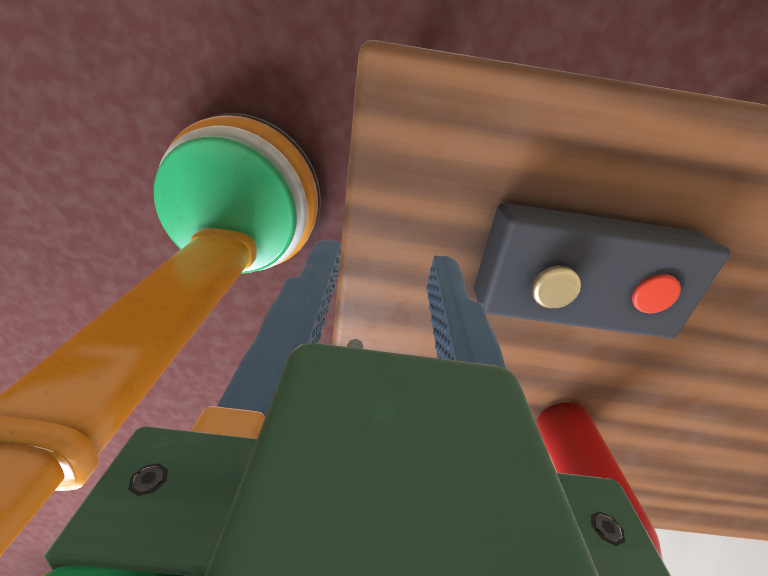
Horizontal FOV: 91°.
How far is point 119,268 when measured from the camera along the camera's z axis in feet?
4.120

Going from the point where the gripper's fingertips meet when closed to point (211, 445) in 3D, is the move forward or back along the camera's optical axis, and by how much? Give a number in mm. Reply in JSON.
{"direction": "back", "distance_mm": 109}

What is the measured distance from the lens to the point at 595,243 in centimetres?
29.2

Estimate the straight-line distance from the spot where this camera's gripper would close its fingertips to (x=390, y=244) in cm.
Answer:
18.0

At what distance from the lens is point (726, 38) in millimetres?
901

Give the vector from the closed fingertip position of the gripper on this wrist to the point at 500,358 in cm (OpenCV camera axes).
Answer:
(3.2, 3.0, -6.2)

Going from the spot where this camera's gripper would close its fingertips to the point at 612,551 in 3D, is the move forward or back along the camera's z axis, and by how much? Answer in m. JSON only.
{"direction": "back", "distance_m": 0.115}

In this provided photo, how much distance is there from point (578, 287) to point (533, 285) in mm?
33

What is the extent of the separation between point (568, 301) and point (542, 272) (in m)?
0.032

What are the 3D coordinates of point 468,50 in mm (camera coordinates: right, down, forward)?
(208, -585, 927)

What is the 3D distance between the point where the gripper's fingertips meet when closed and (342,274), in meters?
0.200

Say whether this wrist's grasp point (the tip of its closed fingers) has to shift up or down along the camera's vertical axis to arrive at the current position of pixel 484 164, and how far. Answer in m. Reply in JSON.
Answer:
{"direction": "up", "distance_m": 0.091}

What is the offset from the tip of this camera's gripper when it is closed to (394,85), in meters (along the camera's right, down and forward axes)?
(0.007, -0.142, 0.114)

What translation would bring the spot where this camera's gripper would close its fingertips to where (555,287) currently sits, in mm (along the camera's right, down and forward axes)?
(130, 10, 118)

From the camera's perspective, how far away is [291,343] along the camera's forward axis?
0.099 metres

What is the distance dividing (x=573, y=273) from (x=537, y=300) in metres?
0.033

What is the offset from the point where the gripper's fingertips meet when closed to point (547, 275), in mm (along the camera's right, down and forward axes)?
(122, 1, 115)

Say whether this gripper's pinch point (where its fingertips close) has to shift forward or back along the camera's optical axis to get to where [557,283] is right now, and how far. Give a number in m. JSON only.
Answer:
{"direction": "forward", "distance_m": 0.117}

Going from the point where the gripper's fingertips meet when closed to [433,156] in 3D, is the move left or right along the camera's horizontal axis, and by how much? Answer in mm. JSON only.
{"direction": "right", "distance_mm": 40}

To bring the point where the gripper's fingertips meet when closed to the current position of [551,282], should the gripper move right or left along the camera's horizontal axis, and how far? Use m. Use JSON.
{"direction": "right", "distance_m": 0.126}
